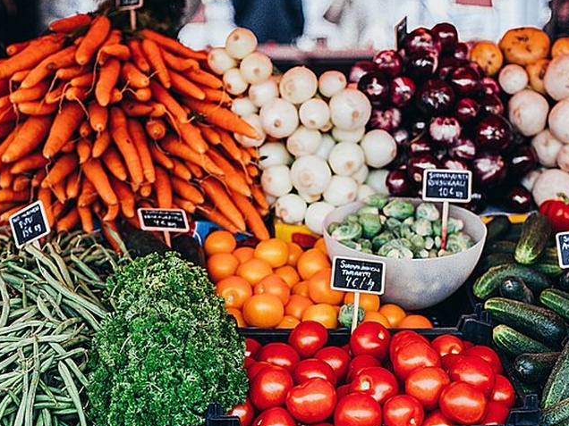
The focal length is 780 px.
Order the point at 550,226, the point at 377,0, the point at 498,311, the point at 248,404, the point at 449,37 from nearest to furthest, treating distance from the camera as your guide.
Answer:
the point at 248,404 → the point at 498,311 → the point at 550,226 → the point at 449,37 → the point at 377,0

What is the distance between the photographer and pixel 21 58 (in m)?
3.27

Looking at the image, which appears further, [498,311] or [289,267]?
[289,267]

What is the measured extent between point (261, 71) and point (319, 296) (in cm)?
111

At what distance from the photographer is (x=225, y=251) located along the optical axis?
10.4ft

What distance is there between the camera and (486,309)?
258cm

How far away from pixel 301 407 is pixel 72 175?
5.25 ft

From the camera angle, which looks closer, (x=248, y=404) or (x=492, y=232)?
(x=248, y=404)

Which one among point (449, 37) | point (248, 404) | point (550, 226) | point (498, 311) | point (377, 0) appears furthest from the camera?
point (377, 0)

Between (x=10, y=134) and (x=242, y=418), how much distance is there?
1700mm

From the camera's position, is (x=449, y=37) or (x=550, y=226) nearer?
(x=550, y=226)

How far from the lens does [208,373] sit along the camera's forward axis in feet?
6.38

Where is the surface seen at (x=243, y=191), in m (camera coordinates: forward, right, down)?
(3.29, -0.17, -0.09)

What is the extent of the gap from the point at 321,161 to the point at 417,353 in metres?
1.35

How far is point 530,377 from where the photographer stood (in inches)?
89.8

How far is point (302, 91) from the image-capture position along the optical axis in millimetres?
3332

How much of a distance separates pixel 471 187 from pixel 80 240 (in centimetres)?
153

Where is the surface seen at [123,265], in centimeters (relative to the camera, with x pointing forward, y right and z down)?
(255, -53, 17)

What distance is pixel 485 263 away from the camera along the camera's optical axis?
9.70ft

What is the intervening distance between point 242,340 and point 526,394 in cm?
79

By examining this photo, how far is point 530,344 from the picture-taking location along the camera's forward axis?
2399mm

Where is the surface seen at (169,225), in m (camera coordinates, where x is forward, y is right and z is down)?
(2.94, -0.43, 0.05)

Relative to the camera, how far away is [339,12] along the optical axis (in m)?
6.89
